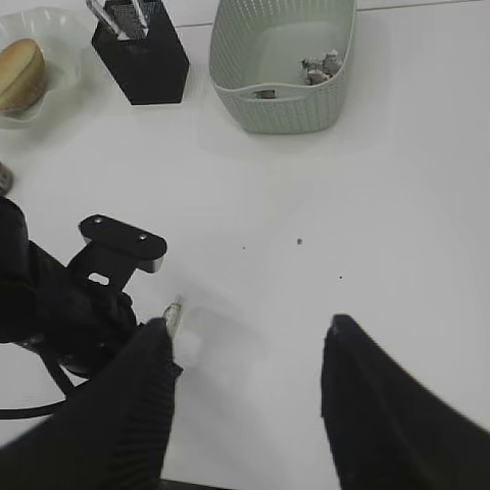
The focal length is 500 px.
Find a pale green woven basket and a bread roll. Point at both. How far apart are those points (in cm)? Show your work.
Pale green woven basket: at (283, 66), depth: about 64.2 cm
Bread roll: at (13, 75), depth: about 67.2 cm
Difference across the image: about 35.7 cm
Depth difference = 67.2 - 64.2 = 3.0 cm
Distance = sqrt(difference across the image^2 + depth difference^2) = sqrt(35.7^2 + 3.0^2) = 35.8 cm
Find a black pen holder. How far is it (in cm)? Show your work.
Location: (142, 56)
Edge pixels: (107, 68), (177, 36)
Span in pixels = sqrt((177 - 107)^2 + (68 - 36)^2) = 77 px
Real span: about 9.6 cm
Depth = focal length * real span / span in pixels = 500 * 9.6 / 77 = 62.3 cm
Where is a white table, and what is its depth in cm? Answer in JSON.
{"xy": [451, 204], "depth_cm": 50.6}
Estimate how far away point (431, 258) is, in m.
0.487
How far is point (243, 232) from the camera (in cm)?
54.8
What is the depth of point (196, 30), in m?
0.714
